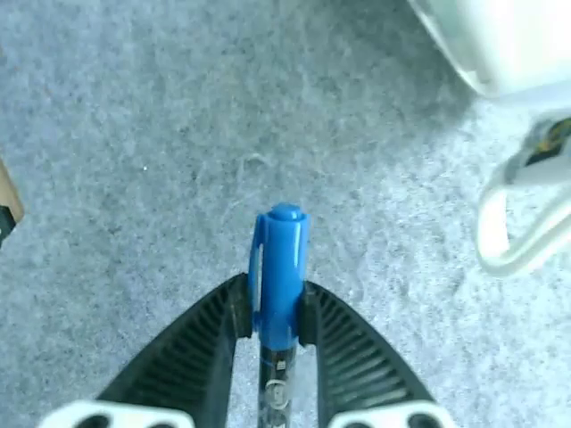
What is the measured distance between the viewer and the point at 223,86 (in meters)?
0.202

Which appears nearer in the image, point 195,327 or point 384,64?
point 195,327

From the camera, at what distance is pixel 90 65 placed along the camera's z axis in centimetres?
19.1

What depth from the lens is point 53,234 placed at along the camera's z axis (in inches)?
7.58

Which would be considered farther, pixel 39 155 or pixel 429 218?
pixel 429 218

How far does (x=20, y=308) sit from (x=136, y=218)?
0.224ft

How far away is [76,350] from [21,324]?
2.8 centimetres

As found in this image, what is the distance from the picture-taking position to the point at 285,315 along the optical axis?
0.119 metres

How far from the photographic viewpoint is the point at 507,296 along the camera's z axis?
0.232m

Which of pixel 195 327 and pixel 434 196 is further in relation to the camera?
pixel 434 196

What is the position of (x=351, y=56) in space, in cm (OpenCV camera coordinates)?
(2.9, -8.3, 21.1)

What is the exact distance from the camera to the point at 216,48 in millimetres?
200

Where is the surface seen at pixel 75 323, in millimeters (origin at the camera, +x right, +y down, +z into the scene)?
(-107, 53, 196)

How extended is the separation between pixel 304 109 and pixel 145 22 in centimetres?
8.7

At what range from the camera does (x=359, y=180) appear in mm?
215

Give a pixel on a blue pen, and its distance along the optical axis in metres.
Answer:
(280,263), 0.115 metres

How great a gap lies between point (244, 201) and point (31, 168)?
0.328 feet

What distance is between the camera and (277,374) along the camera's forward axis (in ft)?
0.410
